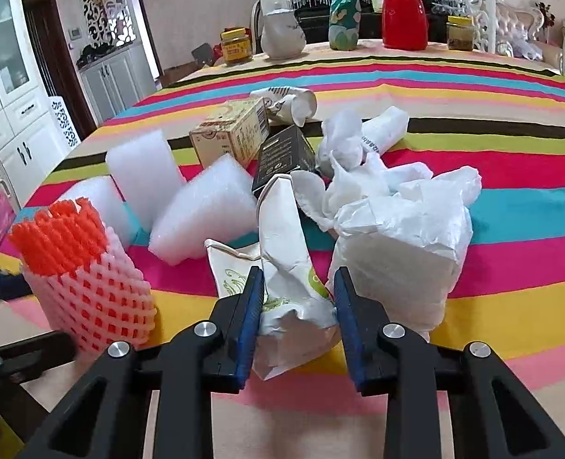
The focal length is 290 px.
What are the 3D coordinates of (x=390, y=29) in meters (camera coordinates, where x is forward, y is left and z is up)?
(0.620, -0.299, 0.556)

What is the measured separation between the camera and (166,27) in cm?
313.6

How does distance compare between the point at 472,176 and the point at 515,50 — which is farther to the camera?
the point at 515,50

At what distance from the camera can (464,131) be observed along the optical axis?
0.279 m

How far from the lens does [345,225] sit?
0.404 ft

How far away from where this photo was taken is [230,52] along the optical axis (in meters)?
0.727

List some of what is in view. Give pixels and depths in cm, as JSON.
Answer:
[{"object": "crumpled white paper bag", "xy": [291, 270], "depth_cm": 11.3}]

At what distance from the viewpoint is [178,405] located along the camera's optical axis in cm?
5.4

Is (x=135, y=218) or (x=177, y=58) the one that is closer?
(x=135, y=218)

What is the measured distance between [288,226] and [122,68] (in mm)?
3453

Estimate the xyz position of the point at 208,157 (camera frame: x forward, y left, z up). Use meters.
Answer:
(0.288, 0.078, 0.074)

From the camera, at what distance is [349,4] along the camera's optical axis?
0.590 m

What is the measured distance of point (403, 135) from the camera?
0.886 feet

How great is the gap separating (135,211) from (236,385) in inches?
7.96

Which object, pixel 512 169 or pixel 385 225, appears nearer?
pixel 385 225

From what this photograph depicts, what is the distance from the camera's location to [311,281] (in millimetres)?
112

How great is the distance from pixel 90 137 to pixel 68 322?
0.592 metres

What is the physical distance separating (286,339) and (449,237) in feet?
0.248
